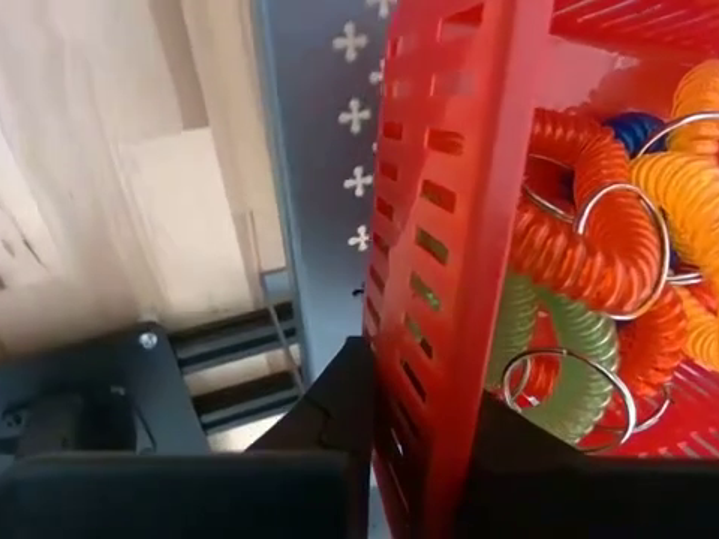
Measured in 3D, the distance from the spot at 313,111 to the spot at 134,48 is 161 millimeters.
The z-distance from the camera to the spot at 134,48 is 221 millimeters.
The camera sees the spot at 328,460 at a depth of 36 millimeters.
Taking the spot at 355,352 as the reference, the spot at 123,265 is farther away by 171 millimeters.
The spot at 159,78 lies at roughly 230 millimeters from the camera.
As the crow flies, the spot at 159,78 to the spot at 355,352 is 197 millimeters.
